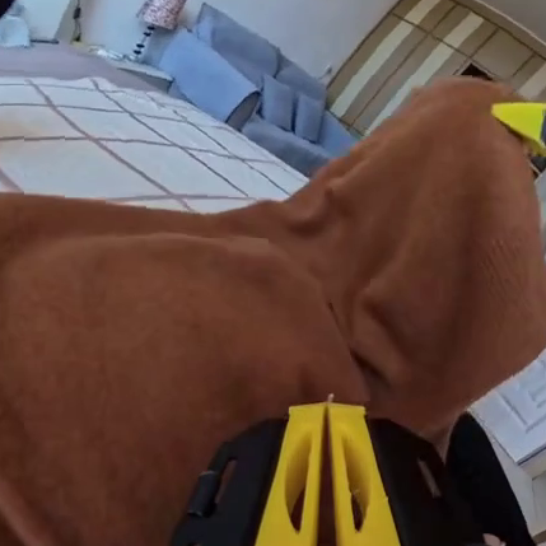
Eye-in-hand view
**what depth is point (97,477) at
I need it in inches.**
4.7

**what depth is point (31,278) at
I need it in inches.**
7.1

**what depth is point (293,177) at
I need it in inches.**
36.6

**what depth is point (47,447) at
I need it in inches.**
4.7

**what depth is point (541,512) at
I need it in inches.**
56.9

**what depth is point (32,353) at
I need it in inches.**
5.8

